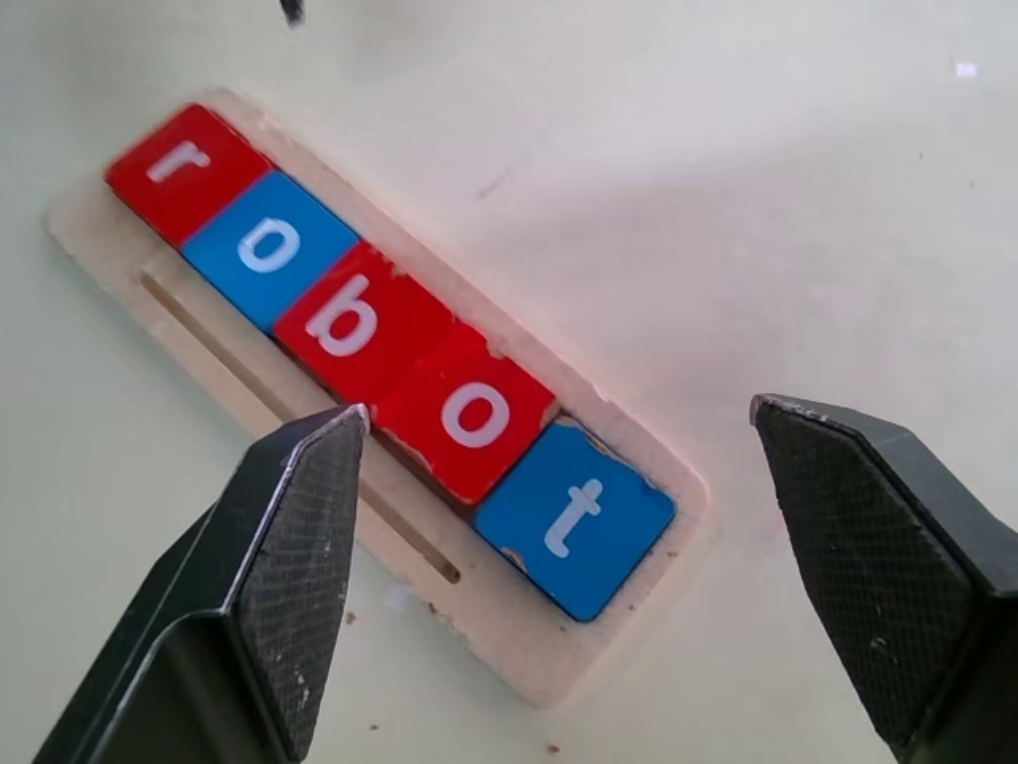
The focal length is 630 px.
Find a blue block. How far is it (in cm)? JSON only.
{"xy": [575, 516], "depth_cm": 13.2}
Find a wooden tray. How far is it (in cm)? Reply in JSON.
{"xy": [503, 619], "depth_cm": 13.3}
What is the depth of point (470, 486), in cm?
13.4
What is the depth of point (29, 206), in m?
0.17
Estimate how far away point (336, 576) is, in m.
0.09
